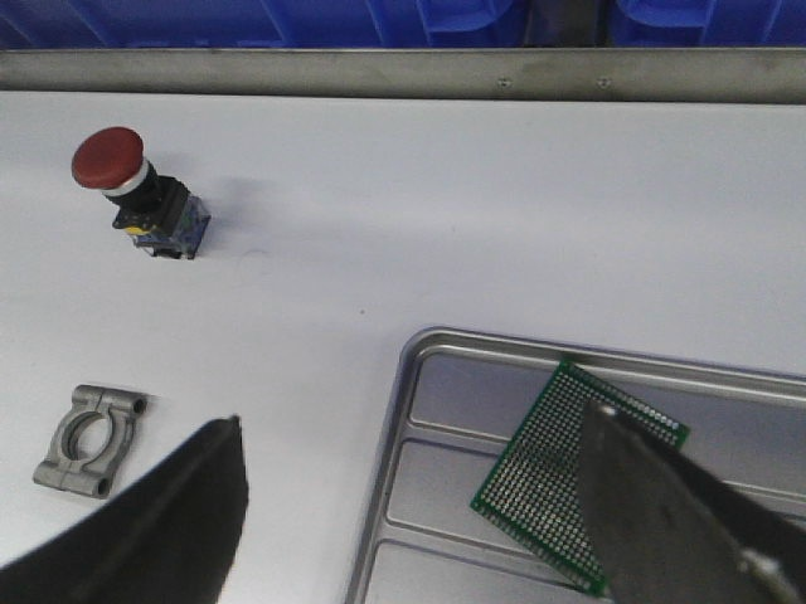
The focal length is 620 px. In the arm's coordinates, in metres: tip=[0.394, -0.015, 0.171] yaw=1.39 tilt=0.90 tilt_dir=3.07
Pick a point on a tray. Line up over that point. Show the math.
Tray: at (466, 386)
Going straight down, the gripper lands at: (470, 567)
Offset right in the picture ≈ 0.004 m
Offset up in the picture ≈ 0.077 m
Picture right, in the arm's axes = (cos(yaw), sin(yaw)) = (cos(1.39), sin(1.39)) = (0.180, 0.984)
Picture up, in the arm's axes = (-sin(yaw), cos(yaw)) = (-0.984, 0.180)
Move = offset right × picture right + offset up × picture up = 0.004 × (0.180, 0.984) + 0.077 × (-0.984, 0.180) = (-0.075, 0.018) m
Goal = tip + move = (0.394, -0.015) + (-0.075, 0.018) = (0.319, 0.003) m
Length of the move = √((-0.075)² + 0.018²) = 0.077 m
Already lined up (within 0.02 m)? 0.077 ≥ 0.02, so no
